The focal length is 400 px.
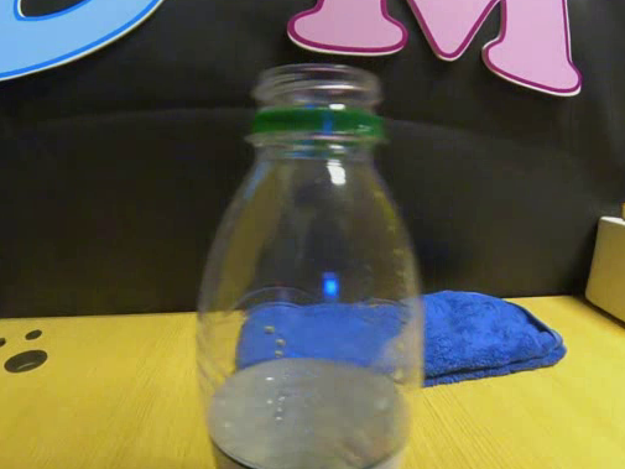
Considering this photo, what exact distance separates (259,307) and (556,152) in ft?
1.57

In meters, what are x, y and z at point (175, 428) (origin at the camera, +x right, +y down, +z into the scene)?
(-0.099, 0.149, 0.237)

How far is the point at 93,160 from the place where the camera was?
1.178 feet

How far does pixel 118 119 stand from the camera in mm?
347

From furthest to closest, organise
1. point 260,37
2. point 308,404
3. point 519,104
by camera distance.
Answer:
point 519,104, point 260,37, point 308,404

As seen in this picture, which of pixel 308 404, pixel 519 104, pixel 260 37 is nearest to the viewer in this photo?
pixel 308 404

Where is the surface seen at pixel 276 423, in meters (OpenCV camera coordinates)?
(-0.009, 0.051, 0.085)

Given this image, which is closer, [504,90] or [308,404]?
[308,404]

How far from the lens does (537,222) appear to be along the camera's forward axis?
461 millimetres

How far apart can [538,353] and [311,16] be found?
41.2 cm

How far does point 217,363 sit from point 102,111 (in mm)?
357

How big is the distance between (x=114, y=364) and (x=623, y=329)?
23.70 inches

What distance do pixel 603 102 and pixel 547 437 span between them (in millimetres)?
467

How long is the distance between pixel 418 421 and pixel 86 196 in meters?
0.39

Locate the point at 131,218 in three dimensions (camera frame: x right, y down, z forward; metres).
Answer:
(-0.189, -0.027, 0.395)

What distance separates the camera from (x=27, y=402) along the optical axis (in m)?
0.24

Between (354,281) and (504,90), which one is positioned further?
(504,90)

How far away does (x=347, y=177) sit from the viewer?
9.4 cm

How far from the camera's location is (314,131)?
9.3cm

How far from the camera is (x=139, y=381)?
29.5 centimetres

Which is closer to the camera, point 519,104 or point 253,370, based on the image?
point 253,370

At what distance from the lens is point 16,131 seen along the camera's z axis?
32.6 cm

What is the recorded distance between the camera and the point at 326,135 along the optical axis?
0.09 metres
